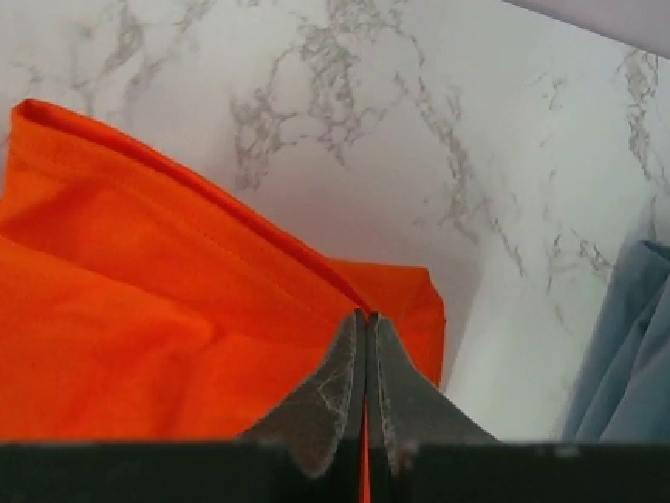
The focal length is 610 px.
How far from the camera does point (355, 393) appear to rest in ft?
0.317

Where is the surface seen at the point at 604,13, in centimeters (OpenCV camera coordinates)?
(13.3, -11.8, 28.8)

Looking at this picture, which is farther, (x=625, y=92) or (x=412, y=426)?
(x=625, y=92)

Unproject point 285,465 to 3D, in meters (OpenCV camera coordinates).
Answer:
(-0.003, 0.013, 0.038)

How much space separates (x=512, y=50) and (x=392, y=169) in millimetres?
89

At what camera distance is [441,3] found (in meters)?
0.306

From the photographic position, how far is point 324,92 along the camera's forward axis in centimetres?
30.3

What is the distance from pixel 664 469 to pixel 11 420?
0.955 ft

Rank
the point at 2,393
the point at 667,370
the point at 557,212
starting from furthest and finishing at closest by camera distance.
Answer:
the point at 557,212 → the point at 2,393 → the point at 667,370

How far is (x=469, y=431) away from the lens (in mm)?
81

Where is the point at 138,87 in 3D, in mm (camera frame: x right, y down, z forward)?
(-97, -81, 304)

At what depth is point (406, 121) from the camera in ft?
0.986

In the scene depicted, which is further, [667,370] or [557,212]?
[557,212]

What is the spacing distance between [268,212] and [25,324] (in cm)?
11.7

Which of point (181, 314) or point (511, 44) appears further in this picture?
point (511, 44)

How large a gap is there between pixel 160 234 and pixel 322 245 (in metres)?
0.082

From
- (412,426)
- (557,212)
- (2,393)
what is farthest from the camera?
(557,212)

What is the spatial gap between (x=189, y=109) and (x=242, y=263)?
4.22 inches

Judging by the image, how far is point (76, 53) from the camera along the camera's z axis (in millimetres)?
307

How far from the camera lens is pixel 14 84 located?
306 mm

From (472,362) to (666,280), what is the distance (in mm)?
95

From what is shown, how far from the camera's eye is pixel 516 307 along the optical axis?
0.290 metres

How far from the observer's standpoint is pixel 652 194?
0.295m
